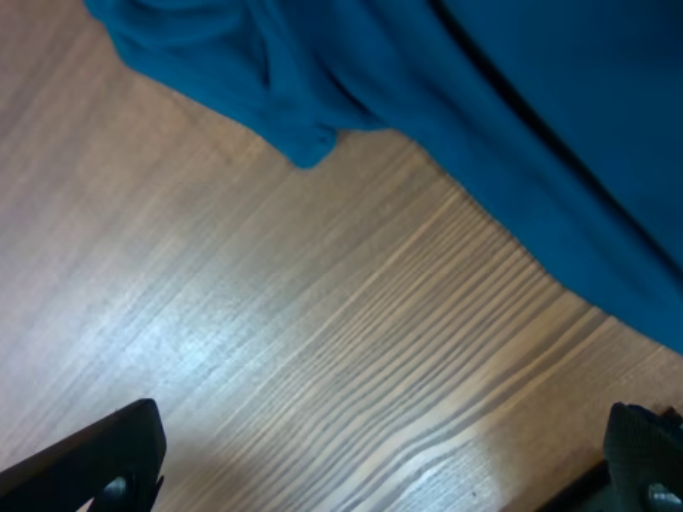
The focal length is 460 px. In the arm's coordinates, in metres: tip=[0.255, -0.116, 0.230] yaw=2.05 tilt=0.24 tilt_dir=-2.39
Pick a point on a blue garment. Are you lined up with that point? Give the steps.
Blue garment: pixel (636, 123)
Where the gripper would land: (418, 239)
Error right in the picture ≈ 0.128 m
Error up in the picture ≈ 0.077 m
Picture right, in the arm's axes = (cos(yaw), sin(yaw)) = (cos(2.05), sin(2.05)) = (-0.461, 0.887)
Picture up, in the arm's axes = (-sin(yaw), cos(yaw)) = (-0.887, -0.461)
Move = error right · picture right + error up · picture up = 0.128 · (-0.461, 0.887) + 0.077 · (-0.887, -0.461) = (-0.127, 0.078) m
Target = tip + move = (0.255, -0.116) + (-0.127, 0.078) = (0.128, -0.038) m
Length of the move = √((-0.127)² + 0.078²) = 0.149 m
Lined up (within 0.02 m)? 0.149 ≥ 0.02, so no
